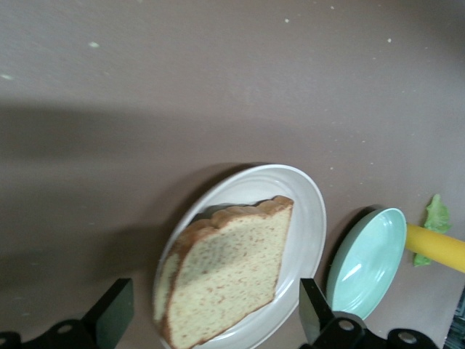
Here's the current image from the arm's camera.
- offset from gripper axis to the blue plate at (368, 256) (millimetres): right by 229, then down by 93
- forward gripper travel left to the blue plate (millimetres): 288
